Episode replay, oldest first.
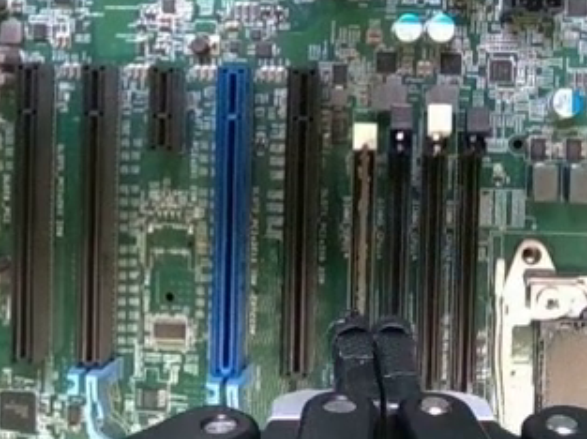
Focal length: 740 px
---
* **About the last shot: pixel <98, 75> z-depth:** 8.5 inches
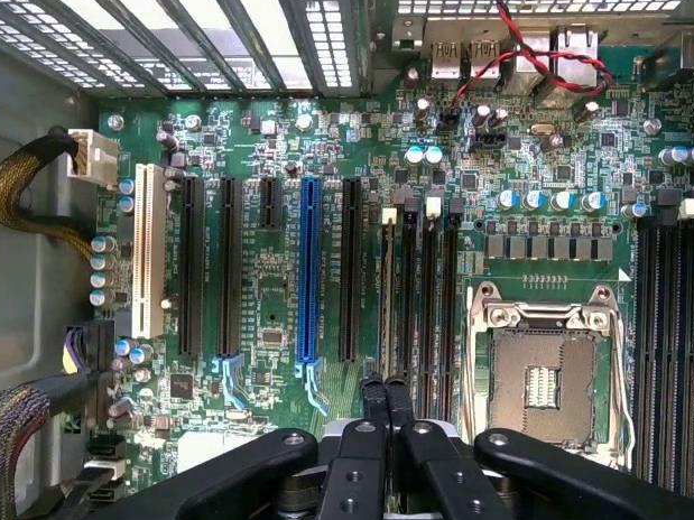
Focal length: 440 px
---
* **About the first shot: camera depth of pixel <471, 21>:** 8.3 inches
